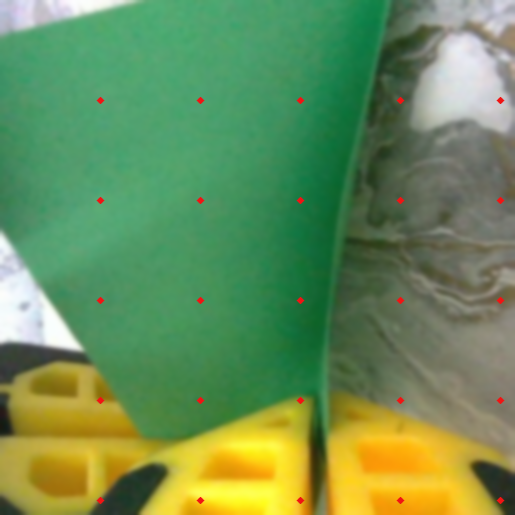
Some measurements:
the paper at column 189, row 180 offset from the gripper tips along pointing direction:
0.3 inches.
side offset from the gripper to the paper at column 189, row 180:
Left 0.9 inches.
